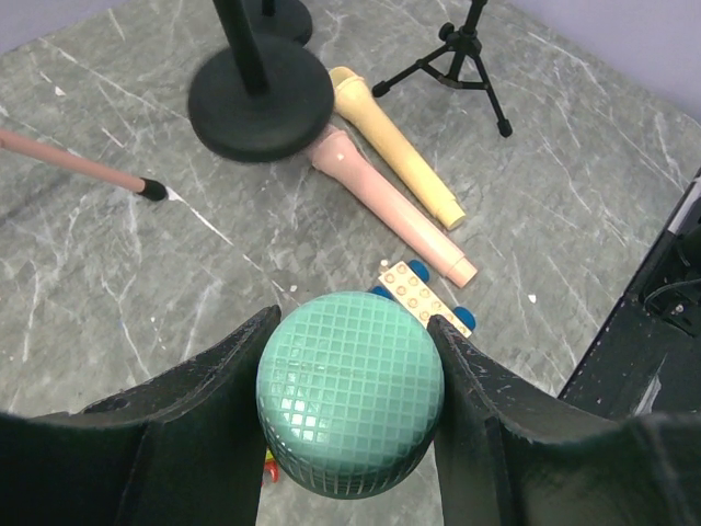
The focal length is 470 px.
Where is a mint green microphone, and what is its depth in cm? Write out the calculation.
Location: (348, 369)
Edge pixels: (256, 395), (443, 395)
Size in pixels = 443 - 256 = 187 px
Real size: about 3.6 cm
Depth = focal length * real size / size in pixels = 470 * 3.6 / 187 = 9.0 cm
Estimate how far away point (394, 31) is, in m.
0.667
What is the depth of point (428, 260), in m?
0.479
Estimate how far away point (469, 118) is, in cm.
60.4
